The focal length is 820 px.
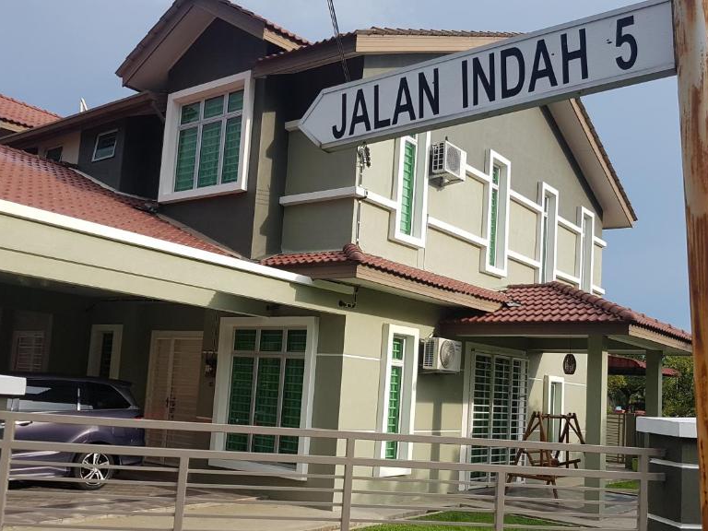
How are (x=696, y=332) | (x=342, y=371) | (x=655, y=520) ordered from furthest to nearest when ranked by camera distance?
1. (x=342, y=371)
2. (x=655, y=520)
3. (x=696, y=332)

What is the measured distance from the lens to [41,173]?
41.0 ft

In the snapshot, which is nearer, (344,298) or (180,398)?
(344,298)

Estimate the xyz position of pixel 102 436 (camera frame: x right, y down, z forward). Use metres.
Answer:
(-3.29, 2.24, 10.75)

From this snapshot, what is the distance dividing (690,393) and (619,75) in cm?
2031

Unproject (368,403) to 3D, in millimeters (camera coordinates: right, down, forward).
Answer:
(188, 1822, 10876)

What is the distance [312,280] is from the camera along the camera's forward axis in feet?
33.4

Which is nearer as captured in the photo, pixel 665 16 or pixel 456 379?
pixel 665 16

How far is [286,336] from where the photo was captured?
11106mm

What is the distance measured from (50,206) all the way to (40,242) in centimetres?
225

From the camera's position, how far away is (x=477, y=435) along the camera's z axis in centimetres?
1372

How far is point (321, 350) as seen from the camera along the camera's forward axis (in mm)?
10733

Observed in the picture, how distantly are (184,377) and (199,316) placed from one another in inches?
44.6

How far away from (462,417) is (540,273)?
12.5 feet

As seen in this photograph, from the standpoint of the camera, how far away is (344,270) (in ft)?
31.8

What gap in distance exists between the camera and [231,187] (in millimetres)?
11440

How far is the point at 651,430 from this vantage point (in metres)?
5.64

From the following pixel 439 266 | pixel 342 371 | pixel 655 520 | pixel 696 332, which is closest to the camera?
pixel 696 332

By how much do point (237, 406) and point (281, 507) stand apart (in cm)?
189

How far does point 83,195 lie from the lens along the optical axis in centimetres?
1199

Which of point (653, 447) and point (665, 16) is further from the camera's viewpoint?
point (653, 447)

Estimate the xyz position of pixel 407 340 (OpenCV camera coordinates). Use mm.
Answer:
(780, 1087, 11901)

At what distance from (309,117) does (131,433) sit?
7548 mm
